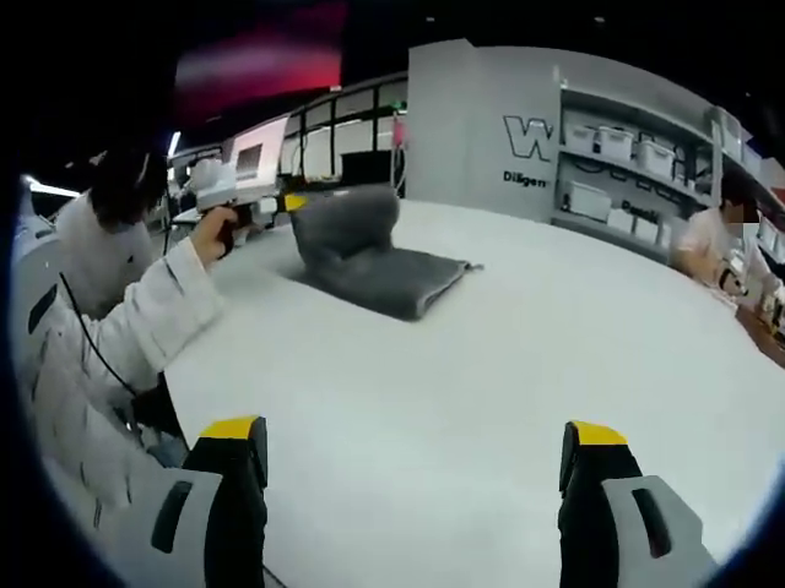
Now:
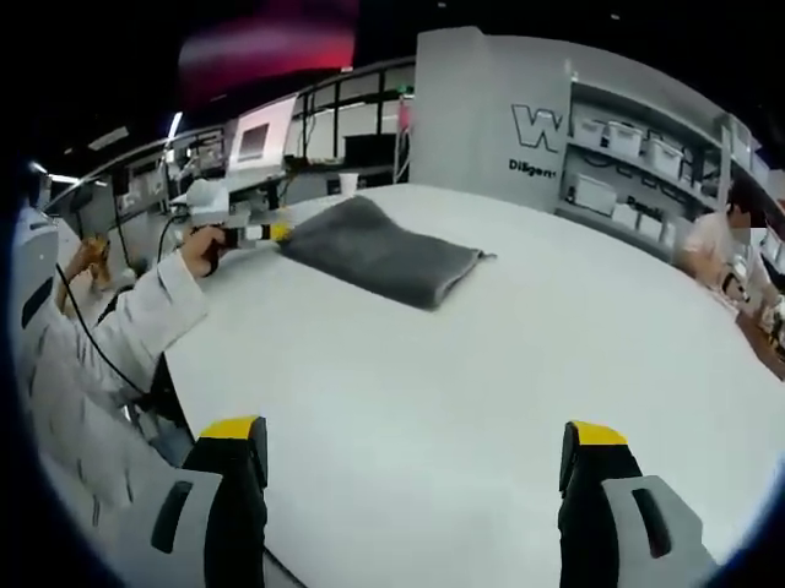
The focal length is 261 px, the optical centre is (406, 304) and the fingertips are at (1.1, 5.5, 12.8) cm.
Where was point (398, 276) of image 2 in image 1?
[385, 289]
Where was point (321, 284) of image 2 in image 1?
[315, 300]
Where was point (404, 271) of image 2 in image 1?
[391, 284]
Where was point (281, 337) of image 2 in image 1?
[275, 349]
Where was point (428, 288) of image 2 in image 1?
[412, 300]
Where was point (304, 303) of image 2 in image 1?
[297, 317]
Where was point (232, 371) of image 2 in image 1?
[230, 381]
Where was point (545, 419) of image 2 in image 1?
[542, 424]
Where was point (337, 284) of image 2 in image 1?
[329, 300]
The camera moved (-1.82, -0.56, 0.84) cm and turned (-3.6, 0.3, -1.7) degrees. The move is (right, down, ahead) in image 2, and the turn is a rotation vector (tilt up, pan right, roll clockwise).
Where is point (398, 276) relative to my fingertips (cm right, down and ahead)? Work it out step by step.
Match in image 1: (385, 289)
Lens distortion: small
Corrected for the turn = (385, 289) rotated by (3.6, -0.3, 1.7) degrees = (384, 272)
Shift in x = 384 - 398 = -14 px
Pixels from centre = 384 - 406 = -22 px
Depth = (focal length · move right - pixels from centre · move ahead) / shift = (261 · (-1.82) - (-22) · 0.84) / (-14) = (-475.02 - (-18.48)) / (-14) = -456.54 / (-14) = 32.6 cm
Right of the camera = (x - centre x) · depth / focal length = (398 - 406) · 32.6 / 261 = -1.0 cm
Down from the camera = (y - centre y) · depth / focal length = (276 - 304) · 32.6 / 261 = -3.5 cm
From the fingertips = (right, down, depth) - fingertips = (-1.0, -3.5, 32.6) - (1.1, 5.5, 12.8) = (-2.1, -9.0, 19.8) cm
Would the fingertips close on that exact spot? no
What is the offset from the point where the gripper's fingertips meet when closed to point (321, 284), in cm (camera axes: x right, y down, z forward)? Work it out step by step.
Match in image 1: (315, 300)
Lens distortion: small
Corrected for the turn = (315, 300) rotated by (3.6, -0.3, 1.7) degrees = (314, 281)
Shift in x = 314 - 321 = -7 px, too small to triangulate
Depth ≈ 34.7 cm
Right of the camera ≈ -11.8 cm
Down from the camera ≈ -2.8 cm
From the fingertips = (right, down, depth) - fingertips = (-11.8, -2.8, 34.7) - (1.1, 5.5, 12.8) = (-12.9, -8.3, 21.9) cm
Would the fingertips close on that exact spot? no
